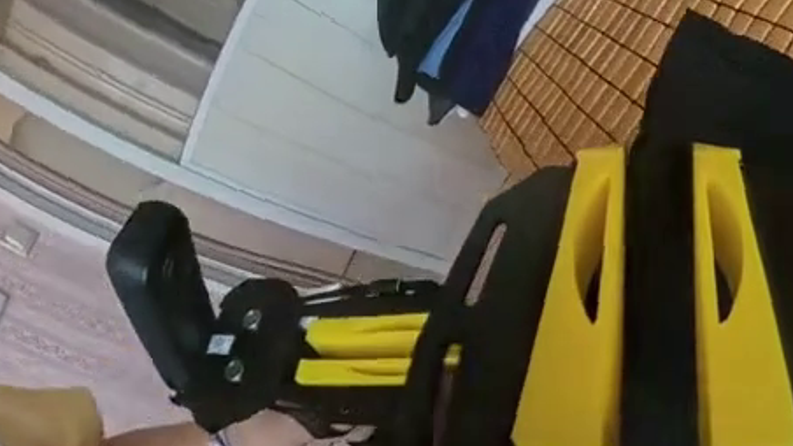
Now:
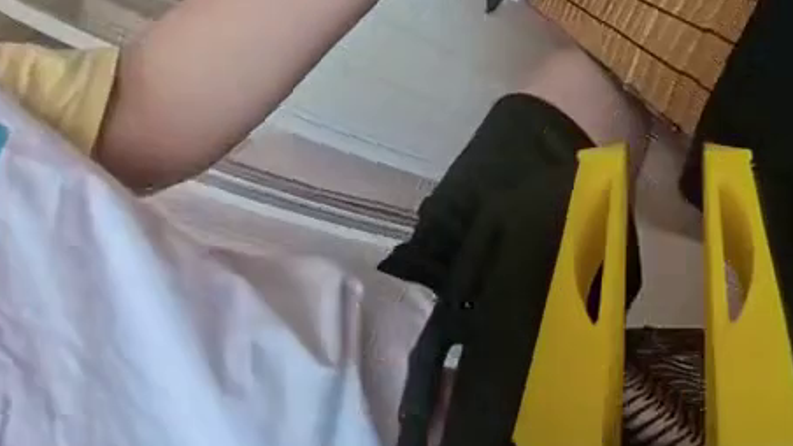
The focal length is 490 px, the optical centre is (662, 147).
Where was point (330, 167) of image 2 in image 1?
[256, 229]
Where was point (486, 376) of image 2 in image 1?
on the gripper
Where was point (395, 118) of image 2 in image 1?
[326, 187]
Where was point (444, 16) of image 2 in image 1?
[383, 83]
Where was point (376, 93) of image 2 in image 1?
[305, 161]
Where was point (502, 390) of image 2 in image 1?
on the gripper
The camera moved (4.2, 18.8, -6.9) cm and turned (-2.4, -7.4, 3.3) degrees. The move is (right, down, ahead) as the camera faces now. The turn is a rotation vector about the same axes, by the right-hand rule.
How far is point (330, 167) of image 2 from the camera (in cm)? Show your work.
In image 1: (256, 229)
Lens distortion: too large to triangulate
Estimated depth ≈ 136.4 cm
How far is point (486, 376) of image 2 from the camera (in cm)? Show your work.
In image 1: it moves with the camera, so can't triangulate
Estimated depth ≈ 6.6 cm
